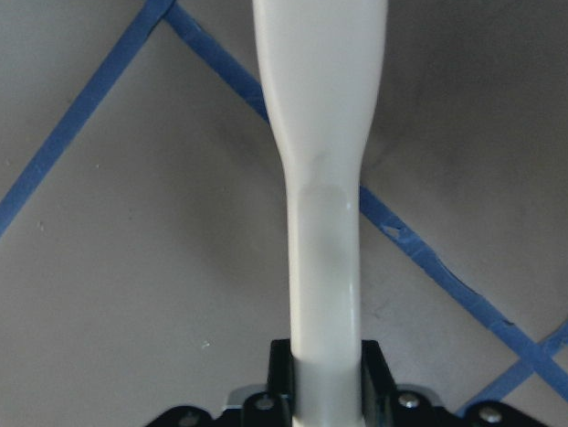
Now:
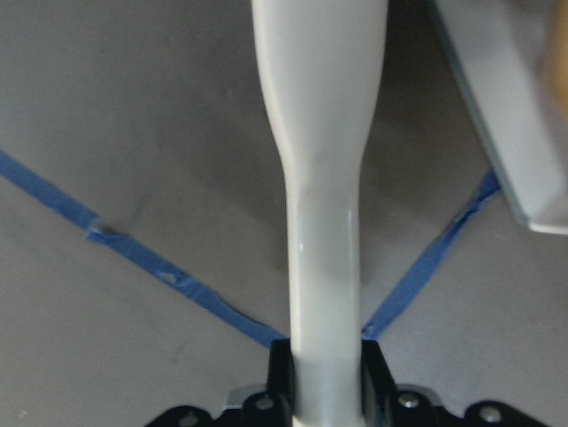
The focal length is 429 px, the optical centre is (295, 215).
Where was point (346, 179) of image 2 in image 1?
moved
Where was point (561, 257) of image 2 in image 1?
out of view
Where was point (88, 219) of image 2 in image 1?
hidden
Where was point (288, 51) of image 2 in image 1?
moved
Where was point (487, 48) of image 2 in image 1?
out of view
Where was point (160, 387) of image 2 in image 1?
hidden
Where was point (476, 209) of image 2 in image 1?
out of view
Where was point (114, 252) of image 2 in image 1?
hidden
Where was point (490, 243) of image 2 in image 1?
out of view
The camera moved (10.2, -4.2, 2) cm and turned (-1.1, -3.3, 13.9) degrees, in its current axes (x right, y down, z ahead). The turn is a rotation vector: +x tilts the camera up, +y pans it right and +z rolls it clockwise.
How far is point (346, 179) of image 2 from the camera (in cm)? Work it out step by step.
In image 1: it moved, so can't triangulate
Depth ≈ 14.0 cm
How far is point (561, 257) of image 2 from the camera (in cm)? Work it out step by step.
In image 1: out of view, so can't triangulate
Depth ≈ 18.9 cm
